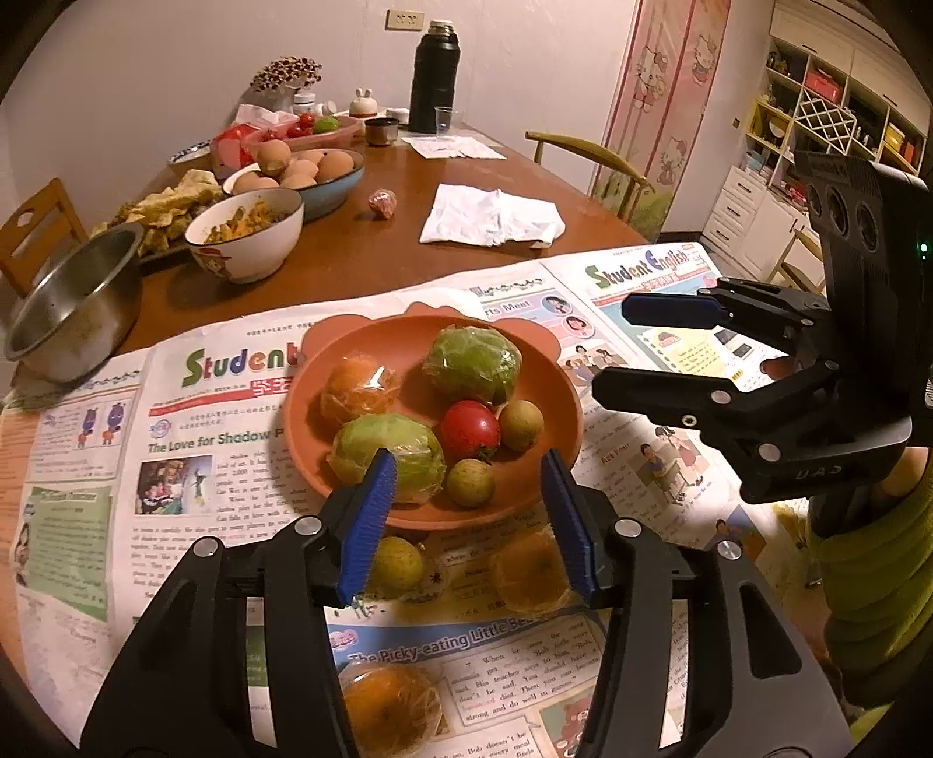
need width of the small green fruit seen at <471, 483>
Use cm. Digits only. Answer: 2.2
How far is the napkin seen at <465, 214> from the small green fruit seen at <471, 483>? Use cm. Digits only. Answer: 33.4
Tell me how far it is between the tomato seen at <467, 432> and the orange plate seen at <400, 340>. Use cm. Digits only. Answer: 8.2
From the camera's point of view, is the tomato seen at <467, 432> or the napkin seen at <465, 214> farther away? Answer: napkin
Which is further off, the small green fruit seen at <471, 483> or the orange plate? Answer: orange plate
